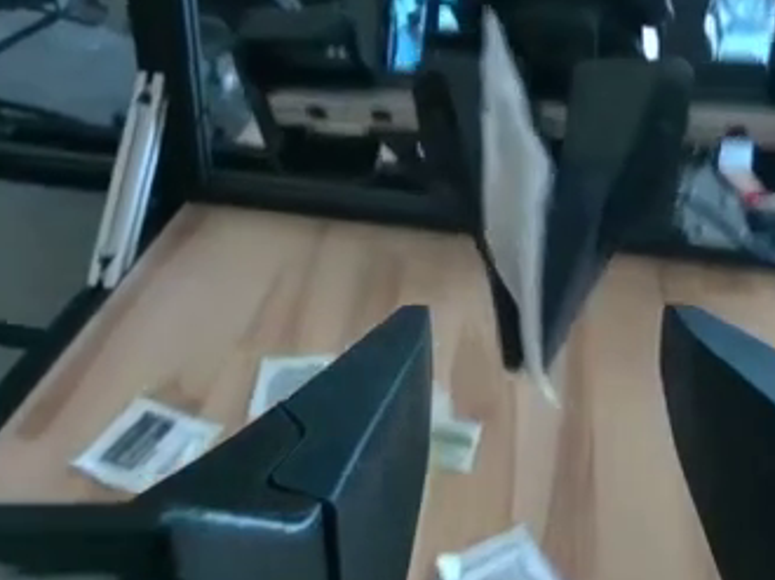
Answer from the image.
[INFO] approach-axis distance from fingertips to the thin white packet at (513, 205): 5.9 centimetres
